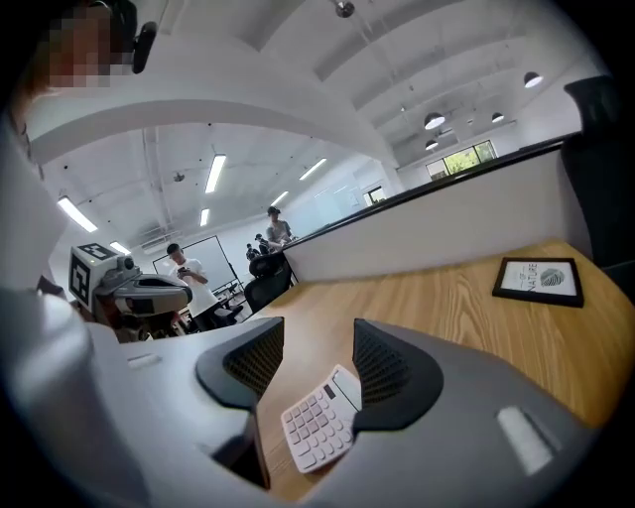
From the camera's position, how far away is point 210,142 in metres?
2.366

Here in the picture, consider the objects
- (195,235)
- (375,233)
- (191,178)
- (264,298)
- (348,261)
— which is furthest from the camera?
(195,235)

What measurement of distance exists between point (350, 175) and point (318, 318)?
545.7 cm

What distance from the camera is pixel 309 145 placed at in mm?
4324

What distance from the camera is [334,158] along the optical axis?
5.133 meters

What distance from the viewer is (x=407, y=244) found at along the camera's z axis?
48.3 centimetres

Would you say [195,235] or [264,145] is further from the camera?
[195,235]

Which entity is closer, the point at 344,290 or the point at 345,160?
the point at 344,290

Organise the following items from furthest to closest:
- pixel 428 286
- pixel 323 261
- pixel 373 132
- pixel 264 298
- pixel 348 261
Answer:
pixel 373 132
pixel 264 298
pixel 323 261
pixel 348 261
pixel 428 286

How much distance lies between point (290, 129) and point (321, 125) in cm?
47.1

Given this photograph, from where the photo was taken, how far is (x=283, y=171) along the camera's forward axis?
209.53 inches

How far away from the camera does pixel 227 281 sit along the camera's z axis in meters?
2.423

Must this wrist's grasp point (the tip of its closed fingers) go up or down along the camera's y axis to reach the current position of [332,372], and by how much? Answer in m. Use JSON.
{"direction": "down", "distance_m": 0.162}

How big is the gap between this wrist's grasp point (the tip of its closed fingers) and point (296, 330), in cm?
43.5

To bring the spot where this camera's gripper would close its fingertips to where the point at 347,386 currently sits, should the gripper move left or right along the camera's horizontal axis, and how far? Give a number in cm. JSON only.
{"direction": "right", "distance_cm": 5.6}

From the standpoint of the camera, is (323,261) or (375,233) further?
(323,261)

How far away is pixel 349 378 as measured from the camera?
199 millimetres

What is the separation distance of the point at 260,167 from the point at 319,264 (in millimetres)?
4817

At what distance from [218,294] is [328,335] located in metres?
2.709

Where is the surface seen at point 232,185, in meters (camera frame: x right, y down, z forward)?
(-2.857, -2.205, 4.481)

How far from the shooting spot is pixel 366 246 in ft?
1.943

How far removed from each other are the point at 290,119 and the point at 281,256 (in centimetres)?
140.0

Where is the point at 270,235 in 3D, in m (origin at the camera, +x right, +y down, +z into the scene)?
(-0.901, -0.279, 2.822)

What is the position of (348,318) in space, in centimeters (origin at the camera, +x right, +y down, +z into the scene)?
(9.5, 20.6, 42.2)

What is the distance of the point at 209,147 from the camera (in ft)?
8.155

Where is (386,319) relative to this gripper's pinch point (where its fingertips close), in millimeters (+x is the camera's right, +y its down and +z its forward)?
(185, 126, 239)

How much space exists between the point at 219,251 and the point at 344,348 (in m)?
2.852
